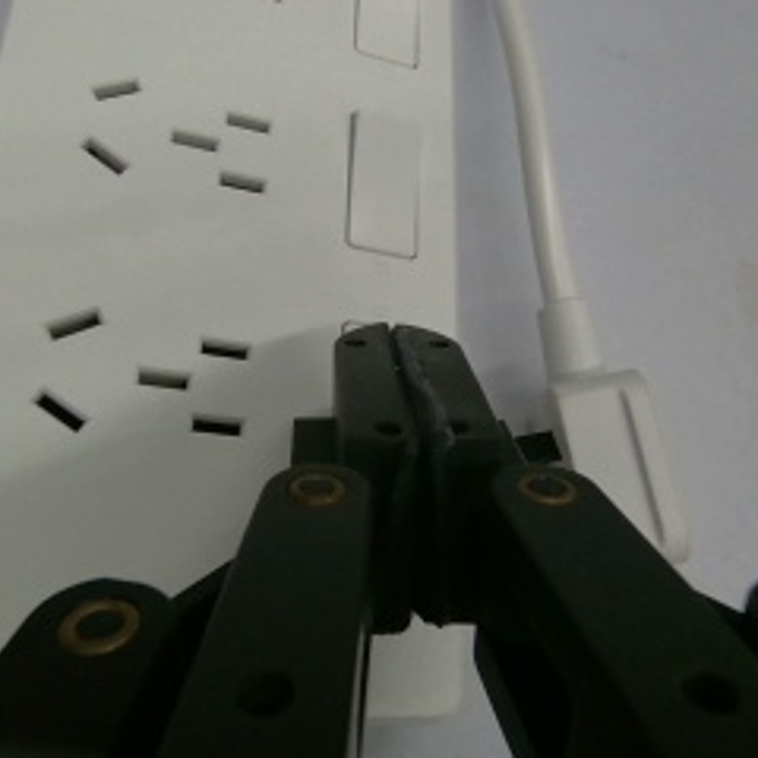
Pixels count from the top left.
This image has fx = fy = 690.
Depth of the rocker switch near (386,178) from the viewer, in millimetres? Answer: about 133 mm
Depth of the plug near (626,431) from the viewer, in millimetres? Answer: about 121 mm
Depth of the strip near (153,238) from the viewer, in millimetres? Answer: about 115 mm
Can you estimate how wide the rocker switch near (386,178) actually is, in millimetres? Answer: about 14 mm
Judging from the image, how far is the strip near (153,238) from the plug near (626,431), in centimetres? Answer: about 9 cm
